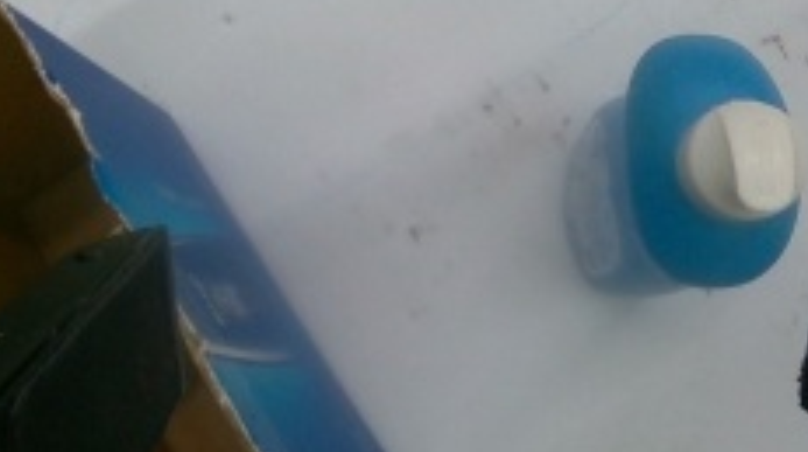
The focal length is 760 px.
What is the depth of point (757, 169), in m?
0.196
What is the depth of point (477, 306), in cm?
39.5
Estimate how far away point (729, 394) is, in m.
0.384
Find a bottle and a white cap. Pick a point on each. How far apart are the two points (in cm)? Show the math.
Bottle: at (687, 169), depth: about 21.2 cm
White cap: at (743, 148), depth: about 19.8 cm
Gap in the image plane: about 1.1 cm
Depth gap = 21.2 - 19.8 = 1.4 cm
Straight-line distance = sqrt(gap in the image plane^2 + depth gap^2) = sqrt(1.1^2 + 1.4^2) = 1.8 cm
